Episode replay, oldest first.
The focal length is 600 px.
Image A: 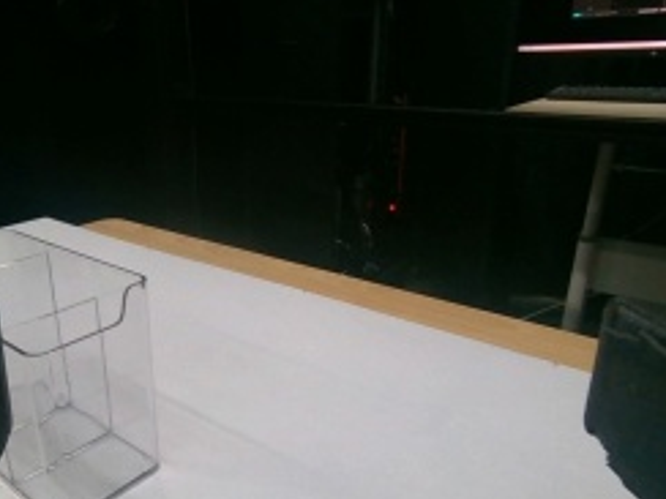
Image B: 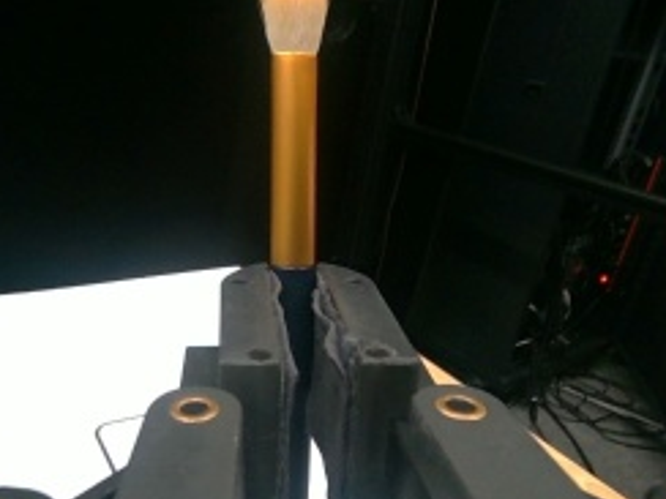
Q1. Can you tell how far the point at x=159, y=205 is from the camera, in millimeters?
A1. The z-distance from the camera to the point at x=159, y=205 is 1298 millimeters.

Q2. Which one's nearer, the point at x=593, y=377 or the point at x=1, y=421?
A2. In the depth comparison of the point at x=593, y=377 and the point at x=1, y=421, the closer one is the point at x=1, y=421.

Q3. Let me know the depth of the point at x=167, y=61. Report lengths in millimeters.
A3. The depth at the point at x=167, y=61 is 1204 millimeters.

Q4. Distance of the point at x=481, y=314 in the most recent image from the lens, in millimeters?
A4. The z-distance from the camera to the point at x=481, y=314 in the most recent image is 1755 millimeters.

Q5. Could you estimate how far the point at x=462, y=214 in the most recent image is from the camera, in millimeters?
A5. Measured from the camera, the point at x=462, y=214 in the most recent image is 1733 millimeters away.

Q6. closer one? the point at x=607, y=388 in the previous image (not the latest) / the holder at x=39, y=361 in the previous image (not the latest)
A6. In the depth comparison of the point at x=607, y=388 in the previous image (not the latest) and the holder at x=39, y=361 in the previous image (not the latest), the closer one is the point at x=607, y=388 in the previous image (not the latest).

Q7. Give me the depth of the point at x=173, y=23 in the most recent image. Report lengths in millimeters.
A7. The range from the camera to the point at x=173, y=23 in the most recent image is 1185 millimeters.

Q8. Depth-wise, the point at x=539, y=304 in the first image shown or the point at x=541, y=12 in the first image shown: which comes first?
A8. Looking at the point at x=539, y=304 in the first image shown and the point at x=541, y=12 in the first image shown, the camera sits closer to the point at x=541, y=12 in the first image shown.

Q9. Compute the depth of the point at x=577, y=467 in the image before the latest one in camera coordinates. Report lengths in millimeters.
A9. The estimated depth of the point at x=577, y=467 in the image before the latest one from the camera is 310 millimeters.

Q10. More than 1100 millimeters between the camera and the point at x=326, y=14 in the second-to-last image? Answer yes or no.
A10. yes

